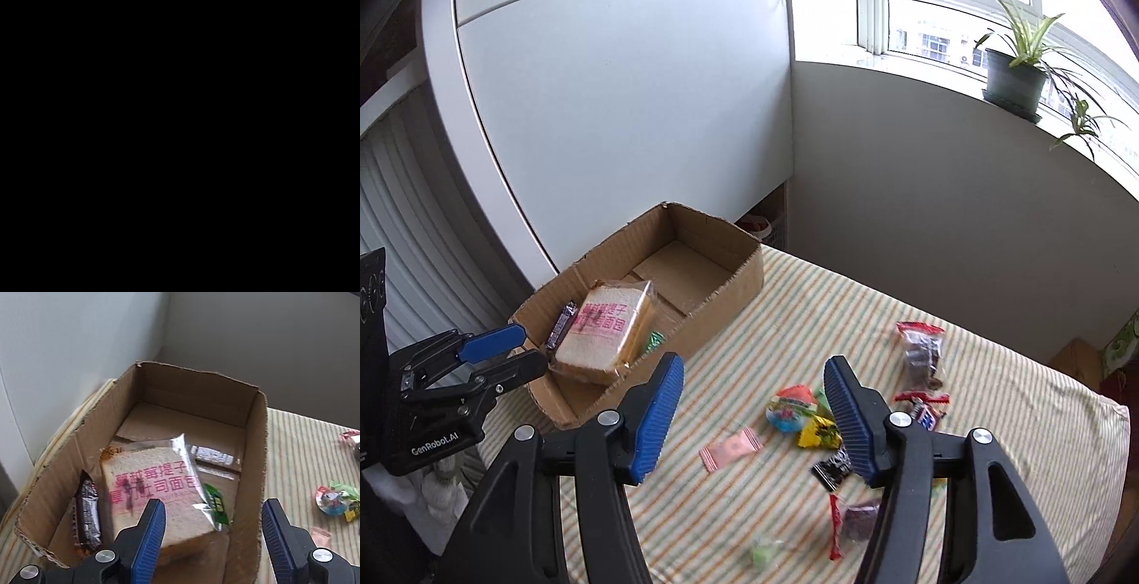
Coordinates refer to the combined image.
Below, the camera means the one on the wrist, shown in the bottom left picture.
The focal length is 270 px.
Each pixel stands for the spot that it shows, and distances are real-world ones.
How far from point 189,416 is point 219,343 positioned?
19.08 inches

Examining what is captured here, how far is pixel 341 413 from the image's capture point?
2.661 ft

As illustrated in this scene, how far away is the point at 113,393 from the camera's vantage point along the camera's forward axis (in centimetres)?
28.4

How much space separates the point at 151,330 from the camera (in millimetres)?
608

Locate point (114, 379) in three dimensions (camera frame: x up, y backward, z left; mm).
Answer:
(99, -435, 113)

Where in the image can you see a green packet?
[216,506]

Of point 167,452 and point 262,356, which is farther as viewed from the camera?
point 262,356

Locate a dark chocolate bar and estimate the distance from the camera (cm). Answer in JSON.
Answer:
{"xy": [86, 516], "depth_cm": 19.6}

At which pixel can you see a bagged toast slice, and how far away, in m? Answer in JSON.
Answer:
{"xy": [149, 490], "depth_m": 0.217}

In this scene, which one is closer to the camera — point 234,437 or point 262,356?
point 234,437

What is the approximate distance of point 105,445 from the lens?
0.958ft

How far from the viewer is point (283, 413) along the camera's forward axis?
387 millimetres

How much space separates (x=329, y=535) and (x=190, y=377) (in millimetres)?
250

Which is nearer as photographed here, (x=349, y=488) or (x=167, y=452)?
(x=167, y=452)

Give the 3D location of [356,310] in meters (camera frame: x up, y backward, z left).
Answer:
(0.376, -0.577, -0.500)

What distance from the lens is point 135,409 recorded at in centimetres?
34.6

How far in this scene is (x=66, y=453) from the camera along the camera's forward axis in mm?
219

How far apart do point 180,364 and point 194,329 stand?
5.03 inches

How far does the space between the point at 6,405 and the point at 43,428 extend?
0.258ft

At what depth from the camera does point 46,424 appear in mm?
270

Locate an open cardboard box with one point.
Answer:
[256, 452]
